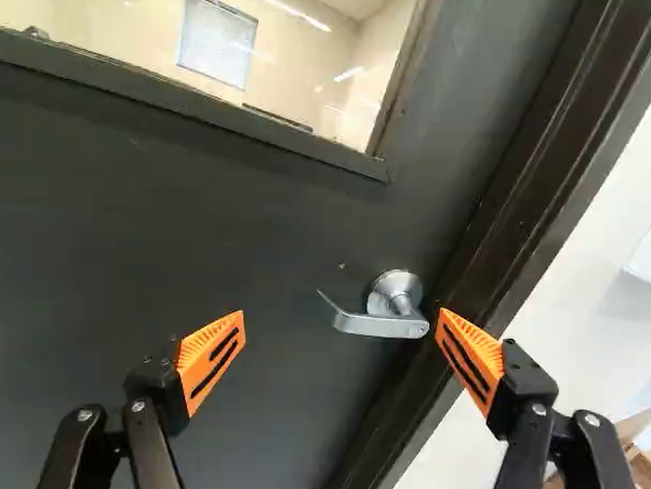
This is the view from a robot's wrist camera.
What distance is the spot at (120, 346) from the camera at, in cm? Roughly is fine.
29 centimetres from the camera.

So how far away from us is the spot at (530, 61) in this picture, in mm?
Its depth is about 276 millimetres.

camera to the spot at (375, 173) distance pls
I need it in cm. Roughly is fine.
The depth is 28 centimetres.

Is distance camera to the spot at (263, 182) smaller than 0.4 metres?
yes

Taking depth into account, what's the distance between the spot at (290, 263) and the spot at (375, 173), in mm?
Just about 139 millimetres.

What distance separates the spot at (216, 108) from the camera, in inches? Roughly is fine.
About 9 inches from the camera.

